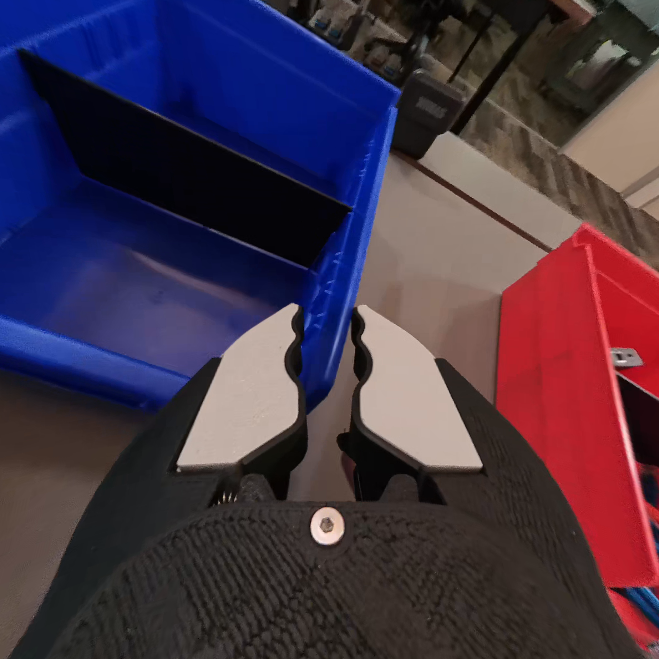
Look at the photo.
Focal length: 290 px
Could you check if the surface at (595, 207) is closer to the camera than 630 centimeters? Yes.
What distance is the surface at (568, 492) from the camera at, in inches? Roughly 6.8 inches.
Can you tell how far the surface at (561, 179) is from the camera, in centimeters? Roughly 277.4 centimeters.
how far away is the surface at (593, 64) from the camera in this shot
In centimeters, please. Roughly 279.6 centimeters.
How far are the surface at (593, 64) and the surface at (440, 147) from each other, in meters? Roughly 4.081 meters.
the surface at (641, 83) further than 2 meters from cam Yes.
